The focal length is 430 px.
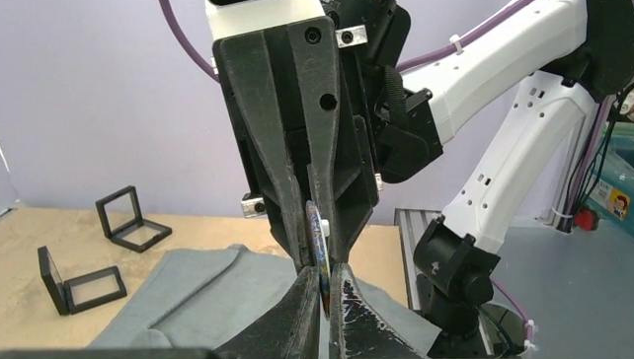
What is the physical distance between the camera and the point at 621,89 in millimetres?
400

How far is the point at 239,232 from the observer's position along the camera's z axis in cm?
74.8

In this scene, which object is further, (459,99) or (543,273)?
(543,273)

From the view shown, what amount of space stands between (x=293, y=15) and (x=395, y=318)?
0.420 metres

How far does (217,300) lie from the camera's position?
0.578 metres

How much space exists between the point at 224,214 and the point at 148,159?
16.5cm

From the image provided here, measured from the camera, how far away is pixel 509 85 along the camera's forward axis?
372 mm

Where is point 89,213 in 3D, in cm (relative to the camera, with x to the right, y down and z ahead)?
(-41.3, 6.3, 80.3)

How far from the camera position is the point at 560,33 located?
365 millimetres

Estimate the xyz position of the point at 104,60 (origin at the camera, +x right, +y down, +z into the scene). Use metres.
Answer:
(-0.339, -0.189, 0.718)

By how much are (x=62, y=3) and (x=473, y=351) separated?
76.9 centimetres

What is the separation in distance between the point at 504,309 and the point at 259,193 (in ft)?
1.477

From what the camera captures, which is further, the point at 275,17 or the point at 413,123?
the point at 413,123

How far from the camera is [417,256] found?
49.2 centimetres

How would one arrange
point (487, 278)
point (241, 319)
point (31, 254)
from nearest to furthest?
point (487, 278)
point (241, 319)
point (31, 254)

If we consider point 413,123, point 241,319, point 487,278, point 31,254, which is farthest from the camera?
point 31,254

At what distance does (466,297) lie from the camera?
45.9 cm

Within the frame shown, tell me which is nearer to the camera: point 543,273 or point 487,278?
point 487,278

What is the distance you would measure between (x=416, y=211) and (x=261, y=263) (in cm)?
31.7

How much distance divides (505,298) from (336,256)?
1.695ft

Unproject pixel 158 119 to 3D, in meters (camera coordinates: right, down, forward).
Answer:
(-0.267, -0.100, 0.750)

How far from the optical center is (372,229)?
756 millimetres

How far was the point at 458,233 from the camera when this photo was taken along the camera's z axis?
0.454 metres
